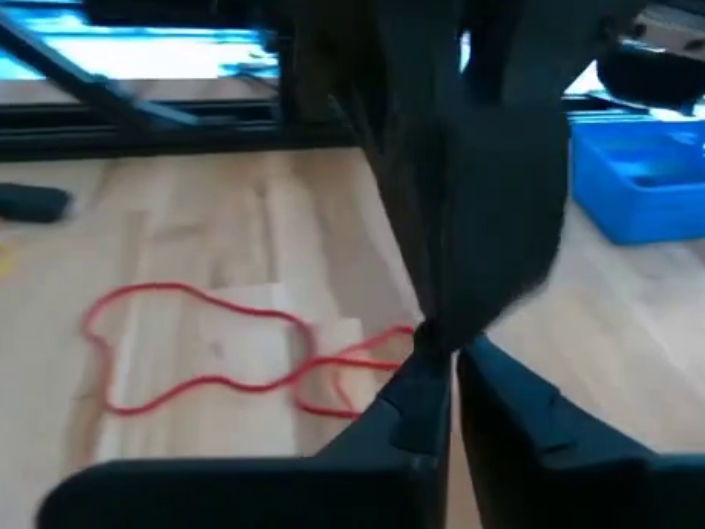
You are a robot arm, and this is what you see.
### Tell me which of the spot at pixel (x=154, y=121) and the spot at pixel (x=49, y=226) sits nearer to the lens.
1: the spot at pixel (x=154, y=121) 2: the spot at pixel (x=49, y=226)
2

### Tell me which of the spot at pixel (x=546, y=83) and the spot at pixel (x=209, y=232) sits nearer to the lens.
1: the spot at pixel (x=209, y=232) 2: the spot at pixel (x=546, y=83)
2

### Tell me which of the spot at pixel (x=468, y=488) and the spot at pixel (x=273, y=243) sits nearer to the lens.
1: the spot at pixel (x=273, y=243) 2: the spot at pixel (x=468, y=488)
2

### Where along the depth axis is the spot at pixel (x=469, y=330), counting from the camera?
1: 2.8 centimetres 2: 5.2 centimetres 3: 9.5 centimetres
3

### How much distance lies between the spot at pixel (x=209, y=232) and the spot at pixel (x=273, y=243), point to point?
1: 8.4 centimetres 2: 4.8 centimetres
2

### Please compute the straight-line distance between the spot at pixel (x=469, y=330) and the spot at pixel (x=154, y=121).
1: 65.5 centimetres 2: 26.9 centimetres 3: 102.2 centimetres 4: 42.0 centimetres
4

